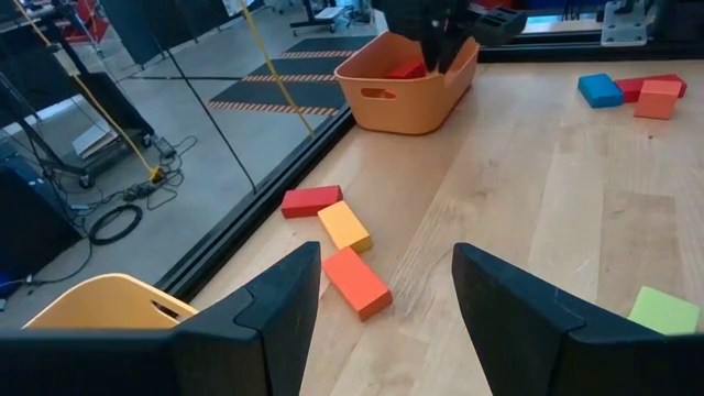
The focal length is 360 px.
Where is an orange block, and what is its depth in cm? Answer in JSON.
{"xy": [365, 292], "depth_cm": 26.7}
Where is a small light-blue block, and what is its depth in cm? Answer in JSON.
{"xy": [602, 94], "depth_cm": 40.1}
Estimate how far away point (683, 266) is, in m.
0.24
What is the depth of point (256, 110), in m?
2.74
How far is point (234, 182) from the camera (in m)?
2.03
